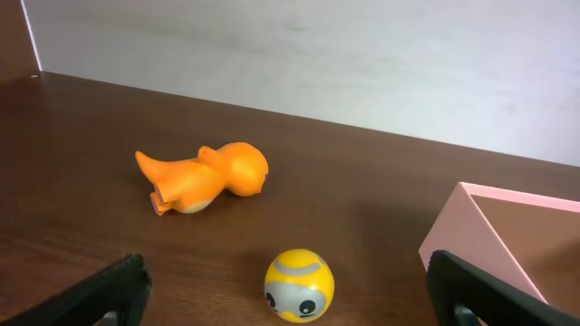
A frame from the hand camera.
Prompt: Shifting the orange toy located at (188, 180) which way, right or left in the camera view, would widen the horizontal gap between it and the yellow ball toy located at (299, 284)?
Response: left

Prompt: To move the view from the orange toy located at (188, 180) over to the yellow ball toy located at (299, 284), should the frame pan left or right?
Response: right

